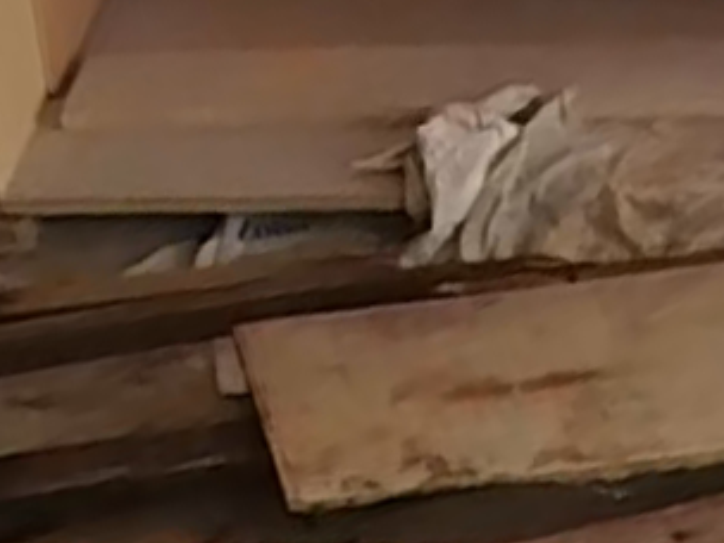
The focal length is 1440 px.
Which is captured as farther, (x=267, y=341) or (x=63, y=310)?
(x=63, y=310)

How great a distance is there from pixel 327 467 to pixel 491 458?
97 mm

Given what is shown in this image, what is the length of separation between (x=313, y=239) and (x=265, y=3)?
31.1 centimetres

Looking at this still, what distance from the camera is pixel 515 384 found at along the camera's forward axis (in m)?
0.881

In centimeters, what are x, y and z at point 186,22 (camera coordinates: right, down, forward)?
(-15.6, -22.2, 128.2)

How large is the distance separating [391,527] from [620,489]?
0.136 m

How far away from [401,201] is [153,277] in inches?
7.91

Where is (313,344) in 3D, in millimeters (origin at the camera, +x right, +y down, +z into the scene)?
(-31, 45, 901)

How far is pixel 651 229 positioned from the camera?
1090 mm

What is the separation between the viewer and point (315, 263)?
1.054 meters

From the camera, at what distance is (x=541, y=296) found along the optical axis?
0.932 meters

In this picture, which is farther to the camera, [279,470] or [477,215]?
[477,215]

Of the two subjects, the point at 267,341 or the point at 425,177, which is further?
the point at 425,177

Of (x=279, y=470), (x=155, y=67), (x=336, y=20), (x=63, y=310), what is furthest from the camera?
(x=336, y=20)

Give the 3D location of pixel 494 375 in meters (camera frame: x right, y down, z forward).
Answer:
(0.081, 0.063, 0.884)

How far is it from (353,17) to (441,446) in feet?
2.030

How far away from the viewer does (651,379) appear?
88.5 cm

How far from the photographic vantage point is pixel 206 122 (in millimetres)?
1158

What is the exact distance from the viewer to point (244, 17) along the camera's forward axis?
1.325 meters

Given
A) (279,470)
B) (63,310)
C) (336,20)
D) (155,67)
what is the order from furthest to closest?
1. (336,20)
2. (155,67)
3. (63,310)
4. (279,470)

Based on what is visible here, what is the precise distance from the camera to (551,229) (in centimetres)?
108.7

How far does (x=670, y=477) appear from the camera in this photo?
0.852 m

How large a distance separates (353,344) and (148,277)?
9.00 inches
